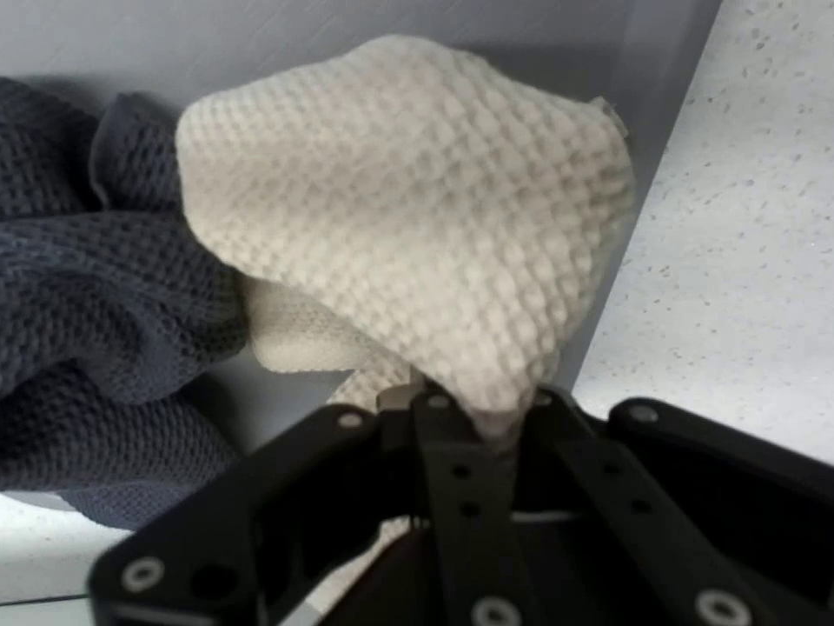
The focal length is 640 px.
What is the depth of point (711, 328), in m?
0.305
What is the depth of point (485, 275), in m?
0.113
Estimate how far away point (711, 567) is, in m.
0.076
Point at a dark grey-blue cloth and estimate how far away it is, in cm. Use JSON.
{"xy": [13, 270], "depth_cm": 17.8}
